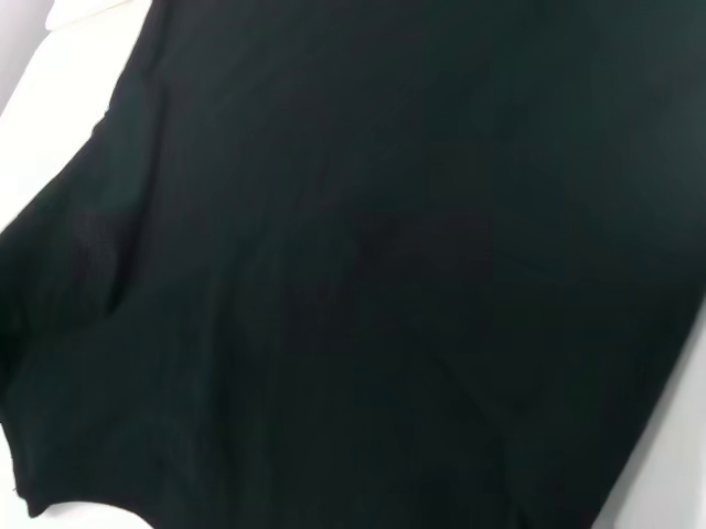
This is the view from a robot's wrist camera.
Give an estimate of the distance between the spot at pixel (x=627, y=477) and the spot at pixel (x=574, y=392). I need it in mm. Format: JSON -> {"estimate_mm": 31}
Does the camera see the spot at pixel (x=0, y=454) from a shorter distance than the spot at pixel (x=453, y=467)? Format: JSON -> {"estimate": false}
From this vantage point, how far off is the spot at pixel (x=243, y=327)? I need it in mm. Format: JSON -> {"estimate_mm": 332}
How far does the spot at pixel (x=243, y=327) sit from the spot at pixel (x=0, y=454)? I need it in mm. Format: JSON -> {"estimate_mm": 213}
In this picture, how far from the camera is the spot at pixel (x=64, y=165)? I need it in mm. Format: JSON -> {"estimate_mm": 518}
